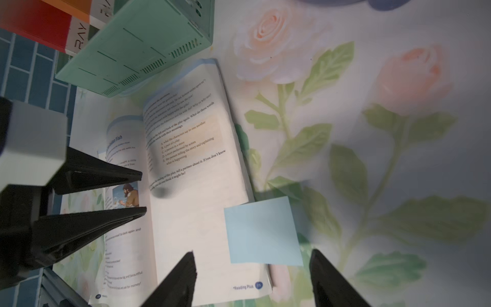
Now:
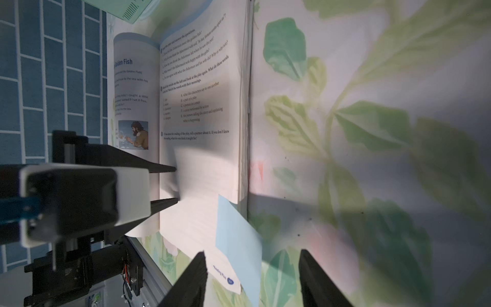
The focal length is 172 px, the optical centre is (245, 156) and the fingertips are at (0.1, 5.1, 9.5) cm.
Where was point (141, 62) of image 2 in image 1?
[128, 134]
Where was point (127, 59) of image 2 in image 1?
[118, 136]
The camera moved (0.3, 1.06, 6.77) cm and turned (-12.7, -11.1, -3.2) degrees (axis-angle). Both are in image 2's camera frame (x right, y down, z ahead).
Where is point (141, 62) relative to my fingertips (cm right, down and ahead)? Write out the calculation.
Same point in image 1: (128, 134)
Lens distortion: small, but non-square pixels can throw off triangulation
Depth by eye: about 22.9 cm
Right of the camera: about -13.9 cm
Down from the camera: about -11.7 cm
Offset = (right, down, depth) - fingertips = (-13.9, -11.7, 22.9) - (0.1, 5.1, 9.5) = (-14.0, -16.8, 13.4) cm
Between the fingers? no
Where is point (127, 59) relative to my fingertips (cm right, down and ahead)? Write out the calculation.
Same point in image 1: (118, 136)
Lens distortion: small, but non-square pixels can throw off triangulation
Depth by eye: about 22.6 cm
Right of the camera: about -15.5 cm
Down from the camera: about -11.9 cm
Offset = (right, down, depth) - fingertips = (-15.5, -11.9, 22.6) - (0.1, 5.1, 9.5) = (-15.6, -17.0, 13.1) cm
Between the fingers? no
